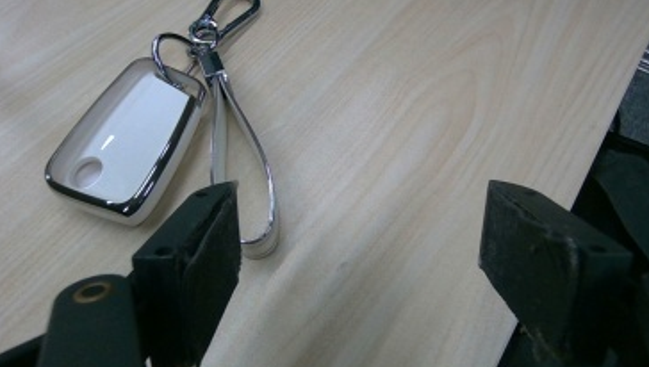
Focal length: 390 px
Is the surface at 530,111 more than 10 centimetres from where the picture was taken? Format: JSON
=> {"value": true}
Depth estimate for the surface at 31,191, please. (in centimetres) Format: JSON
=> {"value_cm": 15.2}
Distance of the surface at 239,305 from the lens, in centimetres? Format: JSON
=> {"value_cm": 13.1}
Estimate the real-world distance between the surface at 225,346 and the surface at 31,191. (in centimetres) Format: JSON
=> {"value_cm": 10.0}
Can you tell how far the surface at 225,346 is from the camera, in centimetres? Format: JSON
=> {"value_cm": 12.5}
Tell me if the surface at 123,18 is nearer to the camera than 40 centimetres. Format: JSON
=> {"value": true}
